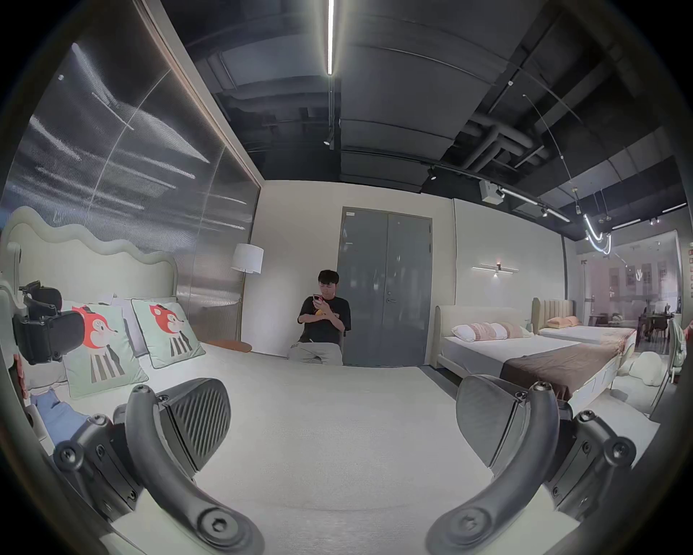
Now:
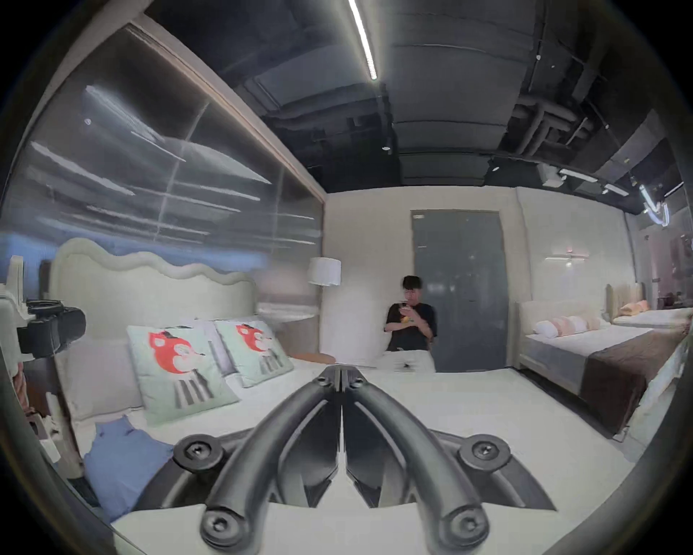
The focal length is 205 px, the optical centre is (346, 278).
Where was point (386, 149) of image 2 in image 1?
[327, 143]
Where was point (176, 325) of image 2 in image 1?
[96, 301]
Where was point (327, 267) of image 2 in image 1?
[250, 255]
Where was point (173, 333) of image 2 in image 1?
[92, 308]
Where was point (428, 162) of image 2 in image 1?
[369, 163]
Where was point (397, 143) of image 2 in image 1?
[341, 139]
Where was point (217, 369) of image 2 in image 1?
[129, 347]
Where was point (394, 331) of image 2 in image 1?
[307, 323]
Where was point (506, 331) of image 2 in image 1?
[426, 332]
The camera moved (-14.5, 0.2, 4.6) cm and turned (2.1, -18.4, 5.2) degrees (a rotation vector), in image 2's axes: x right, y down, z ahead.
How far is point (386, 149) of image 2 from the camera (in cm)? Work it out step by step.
In image 1: (327, 143)
Lens distortion: too large to triangulate
Depth ≈ 190.1 cm
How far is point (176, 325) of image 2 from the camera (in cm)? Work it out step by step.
In image 1: (96, 301)
Lens distortion: too large to triangulate
Depth ≈ 89.9 cm
